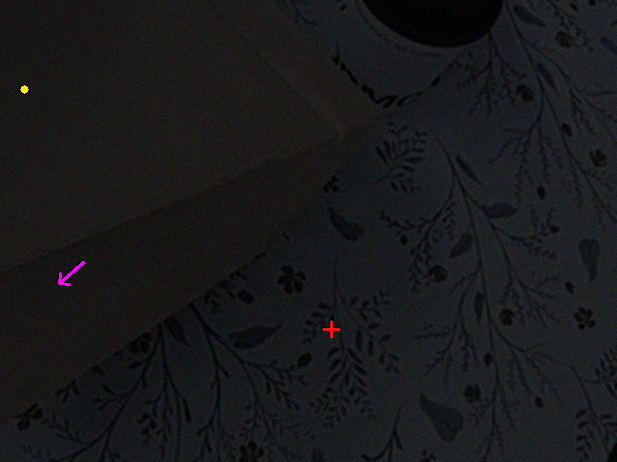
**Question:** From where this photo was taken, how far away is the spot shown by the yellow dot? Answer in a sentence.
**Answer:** It's roughly 21.1 centimetres from the lens.

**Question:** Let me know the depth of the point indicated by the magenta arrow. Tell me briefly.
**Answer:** 20.3 centimetres or so.

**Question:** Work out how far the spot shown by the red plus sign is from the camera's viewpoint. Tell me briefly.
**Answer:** Roughly 42.6 centimetres.

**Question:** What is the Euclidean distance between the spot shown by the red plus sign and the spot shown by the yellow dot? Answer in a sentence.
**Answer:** My estimate is 25.7 centimetres.

